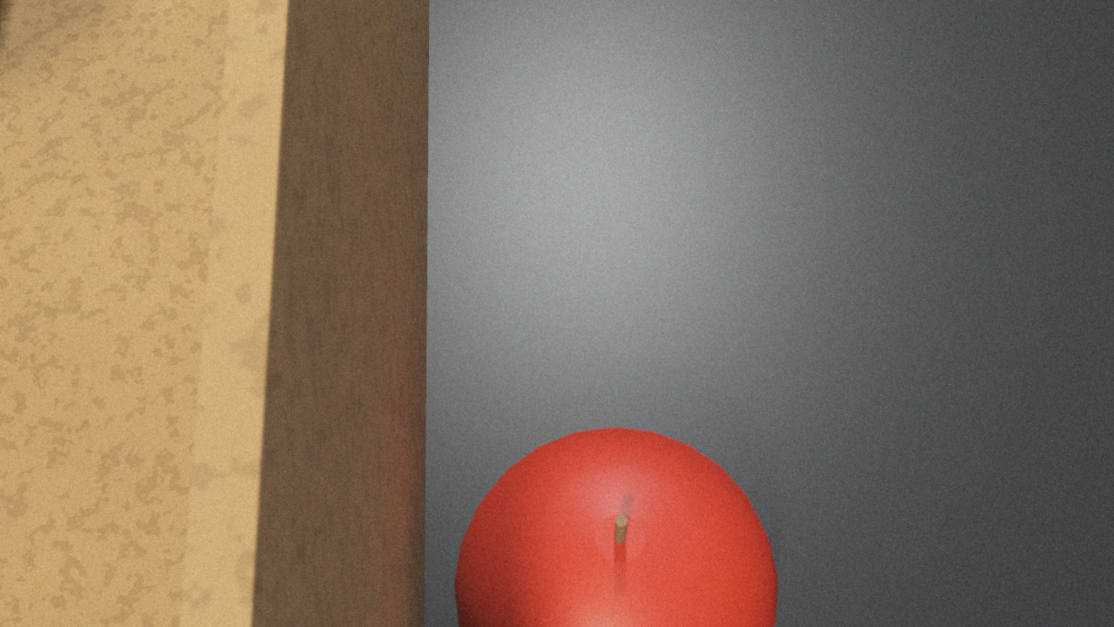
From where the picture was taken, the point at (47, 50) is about 18 inches away.
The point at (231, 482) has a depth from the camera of 7 inches.
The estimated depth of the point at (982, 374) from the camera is 17 inches.
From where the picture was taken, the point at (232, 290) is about 7 inches away.
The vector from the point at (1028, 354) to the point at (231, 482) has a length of 12 inches.
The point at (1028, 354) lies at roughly 17 inches from the camera.
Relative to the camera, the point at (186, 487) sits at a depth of 16 inches.
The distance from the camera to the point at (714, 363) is 17 inches.
